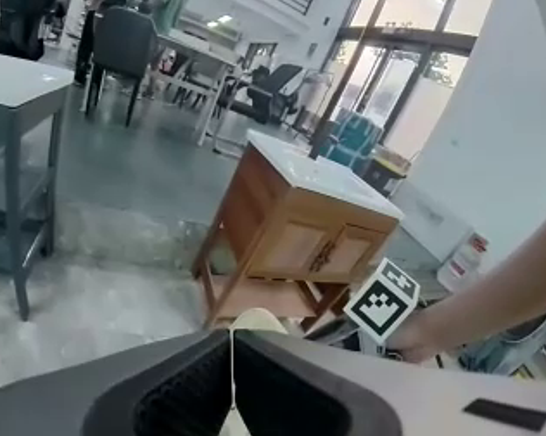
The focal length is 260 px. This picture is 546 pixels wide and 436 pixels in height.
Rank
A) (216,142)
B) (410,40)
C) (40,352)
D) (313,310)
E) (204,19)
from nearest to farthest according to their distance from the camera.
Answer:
(40,352)
(313,310)
(216,142)
(410,40)
(204,19)

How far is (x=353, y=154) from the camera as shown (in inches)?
123.87

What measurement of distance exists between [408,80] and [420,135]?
1.070 metres

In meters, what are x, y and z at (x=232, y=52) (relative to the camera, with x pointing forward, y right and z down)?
(1.926, -0.307, -1.388)

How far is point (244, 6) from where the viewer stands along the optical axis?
5.019 metres

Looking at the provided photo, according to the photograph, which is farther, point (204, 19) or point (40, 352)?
point (204, 19)

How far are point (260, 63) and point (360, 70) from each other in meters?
2.466

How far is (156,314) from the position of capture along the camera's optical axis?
1.001 meters

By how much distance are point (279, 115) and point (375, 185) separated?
108.73 inches

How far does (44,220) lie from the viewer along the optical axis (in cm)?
80.0

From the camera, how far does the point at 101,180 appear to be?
3.434ft

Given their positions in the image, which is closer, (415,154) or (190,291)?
(190,291)

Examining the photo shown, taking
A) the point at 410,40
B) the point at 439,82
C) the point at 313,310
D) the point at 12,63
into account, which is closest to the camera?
the point at 12,63

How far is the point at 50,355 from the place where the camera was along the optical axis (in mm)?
625

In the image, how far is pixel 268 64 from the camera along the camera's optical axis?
18.806 feet

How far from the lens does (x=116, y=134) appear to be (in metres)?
1.540

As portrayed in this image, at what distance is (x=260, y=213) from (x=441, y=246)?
109.00 inches

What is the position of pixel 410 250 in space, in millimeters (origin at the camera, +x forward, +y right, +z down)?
(2585, 1414, 334)

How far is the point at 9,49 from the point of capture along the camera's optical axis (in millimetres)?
905

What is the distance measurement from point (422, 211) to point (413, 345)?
324.0 cm

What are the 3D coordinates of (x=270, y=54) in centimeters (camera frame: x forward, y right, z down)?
(563.1, 3.3, -392.9)

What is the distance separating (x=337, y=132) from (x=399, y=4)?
12.008 feet
